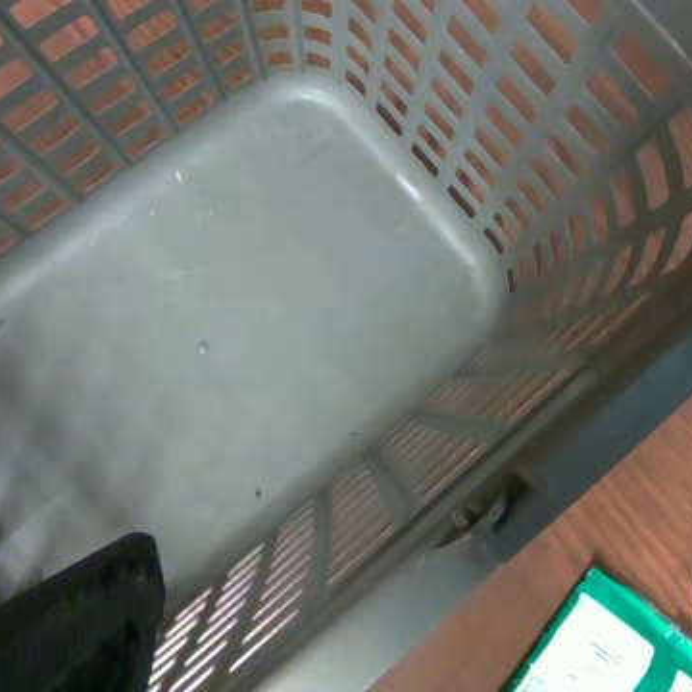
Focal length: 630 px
Which half of the photo should I crop off to keep the green packet near (610, 646), left or right?
Answer:
left
Suppose you trimmed away the left half of the picture. Would most of the grey basket near (239, 358) remain?
Answer:
no
Sideways bump of the green packet near (610, 646) with the gripper: trailing edge is left or right, camera view?
Answer:
left
With sorted(objs, key=lambda o: -o.x), would the grey basket near (239, 358) appear after or before a detection at the image's centre column?
Answer:
after
